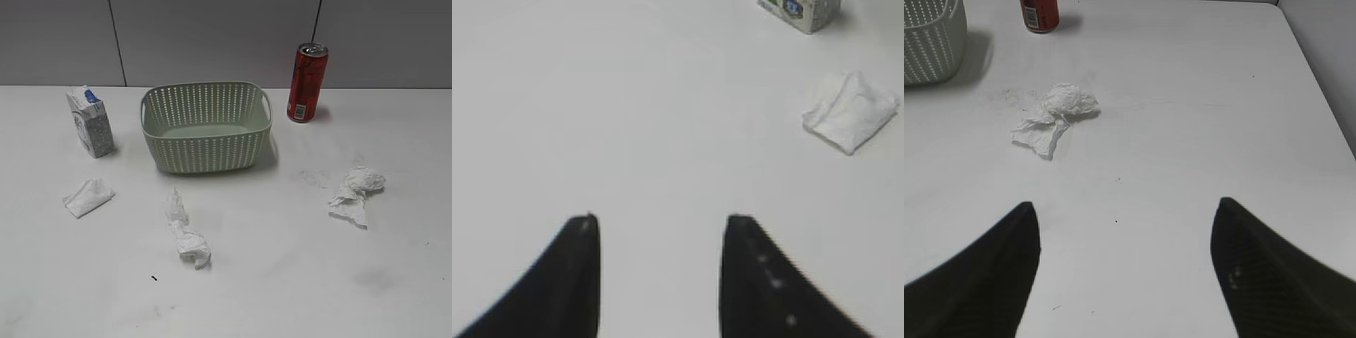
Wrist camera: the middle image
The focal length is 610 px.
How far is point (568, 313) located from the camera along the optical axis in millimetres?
88

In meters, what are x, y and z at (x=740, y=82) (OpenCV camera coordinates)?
(0.049, -0.068, 0.475)

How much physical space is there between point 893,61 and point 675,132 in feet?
0.600

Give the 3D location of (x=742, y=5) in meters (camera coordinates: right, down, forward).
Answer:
(0.058, -0.146, 0.535)

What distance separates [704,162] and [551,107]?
12.9 cm

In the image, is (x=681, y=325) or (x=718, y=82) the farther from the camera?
(x=718, y=82)

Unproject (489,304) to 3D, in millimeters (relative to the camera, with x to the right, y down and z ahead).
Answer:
(-111, 80, 368)

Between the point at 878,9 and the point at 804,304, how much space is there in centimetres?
48.8

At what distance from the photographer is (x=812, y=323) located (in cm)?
8.3

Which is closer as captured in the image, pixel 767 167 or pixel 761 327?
pixel 761 327

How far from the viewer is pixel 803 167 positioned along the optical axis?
1.384ft

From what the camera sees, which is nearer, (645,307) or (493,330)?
(493,330)

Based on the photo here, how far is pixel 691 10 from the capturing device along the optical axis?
0.533m

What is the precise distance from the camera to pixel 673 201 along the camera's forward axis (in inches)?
16.10

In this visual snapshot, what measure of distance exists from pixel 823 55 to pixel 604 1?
0.660 ft

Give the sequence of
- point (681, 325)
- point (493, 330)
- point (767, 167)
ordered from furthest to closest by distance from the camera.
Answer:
point (767, 167) → point (681, 325) → point (493, 330)

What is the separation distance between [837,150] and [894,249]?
7.8cm

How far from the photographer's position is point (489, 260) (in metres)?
0.386

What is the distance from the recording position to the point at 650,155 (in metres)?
0.434

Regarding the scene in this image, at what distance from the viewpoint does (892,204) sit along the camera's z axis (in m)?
0.400

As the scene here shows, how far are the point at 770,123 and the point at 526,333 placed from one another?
0.381m

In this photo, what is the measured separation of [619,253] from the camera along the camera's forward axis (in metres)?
0.387

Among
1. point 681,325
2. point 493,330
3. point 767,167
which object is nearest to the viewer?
point 493,330
